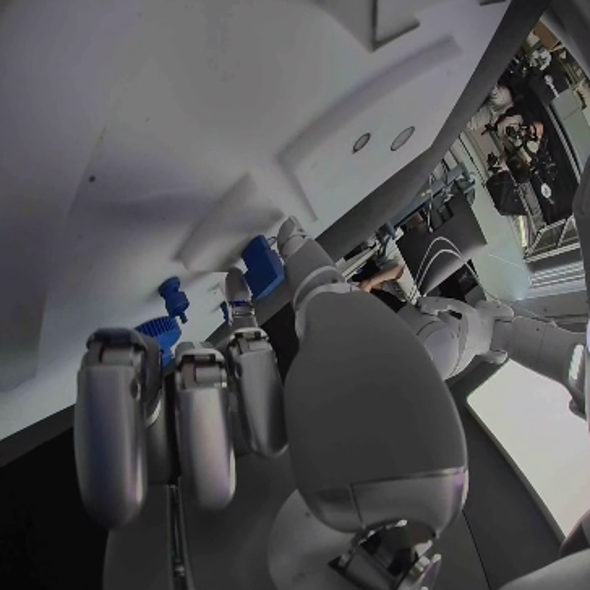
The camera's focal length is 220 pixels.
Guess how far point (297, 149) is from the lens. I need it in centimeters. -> 9.2
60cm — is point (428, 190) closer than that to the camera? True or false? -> false
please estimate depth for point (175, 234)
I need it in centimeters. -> 8.7
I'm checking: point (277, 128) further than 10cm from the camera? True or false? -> false
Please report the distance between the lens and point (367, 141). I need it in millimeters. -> 112
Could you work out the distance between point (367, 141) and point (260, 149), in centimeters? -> 6.8
